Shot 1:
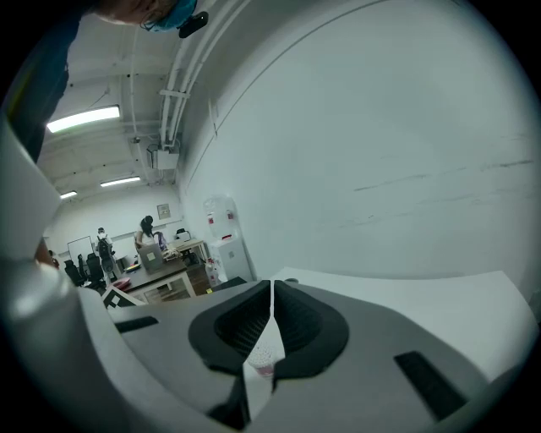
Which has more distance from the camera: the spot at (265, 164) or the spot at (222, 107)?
spot at (222, 107)
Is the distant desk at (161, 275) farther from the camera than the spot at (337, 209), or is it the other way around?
distant desk at (161, 275)
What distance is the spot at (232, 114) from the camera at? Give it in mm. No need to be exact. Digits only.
1013
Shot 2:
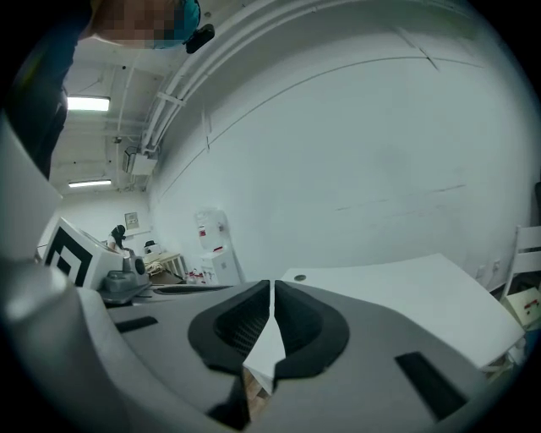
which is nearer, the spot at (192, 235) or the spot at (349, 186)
spot at (349, 186)
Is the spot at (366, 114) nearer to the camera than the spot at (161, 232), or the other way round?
spot at (366, 114)
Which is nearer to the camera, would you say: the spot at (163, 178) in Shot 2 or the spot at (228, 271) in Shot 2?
spot at (228, 271) in Shot 2
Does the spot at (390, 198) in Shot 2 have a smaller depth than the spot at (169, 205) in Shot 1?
Yes.
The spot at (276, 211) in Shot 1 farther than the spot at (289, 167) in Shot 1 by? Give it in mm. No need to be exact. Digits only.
156
